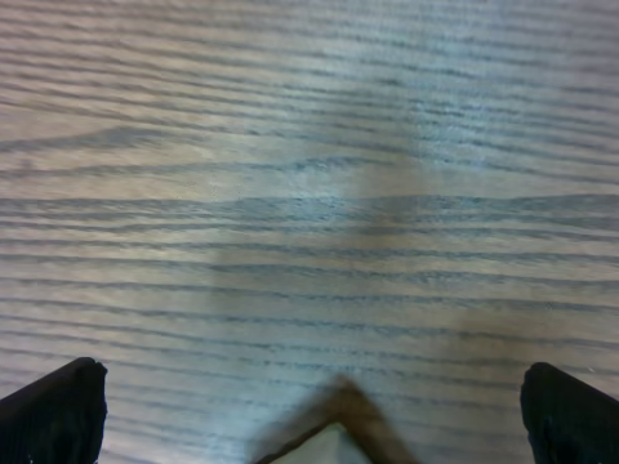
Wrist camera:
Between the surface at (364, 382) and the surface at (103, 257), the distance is 4.1 inches.
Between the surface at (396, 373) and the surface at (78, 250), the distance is 4.9 inches.
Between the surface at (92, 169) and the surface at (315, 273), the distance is 3.5 inches.
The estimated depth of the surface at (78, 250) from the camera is 6.2 inches.
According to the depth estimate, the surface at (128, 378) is 6.4 inches from the camera.
